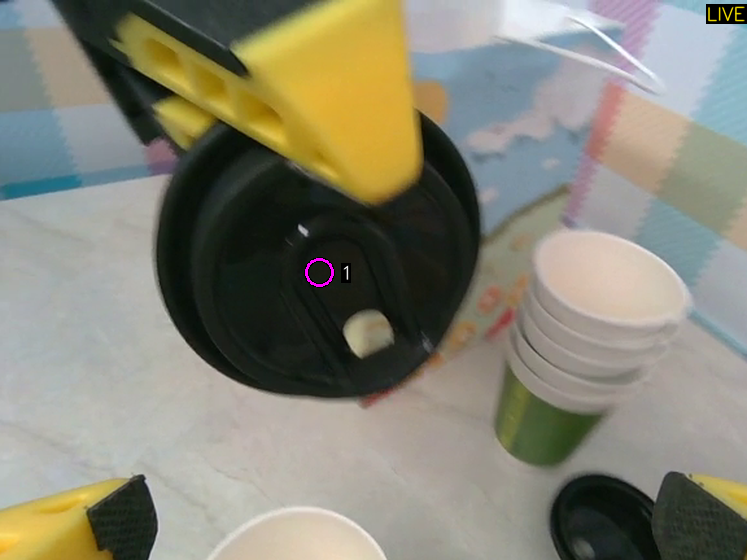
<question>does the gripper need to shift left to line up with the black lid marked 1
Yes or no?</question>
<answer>yes</answer>
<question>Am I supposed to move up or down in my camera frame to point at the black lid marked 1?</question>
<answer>up</answer>
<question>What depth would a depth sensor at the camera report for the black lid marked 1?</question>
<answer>129 millimeters</answer>
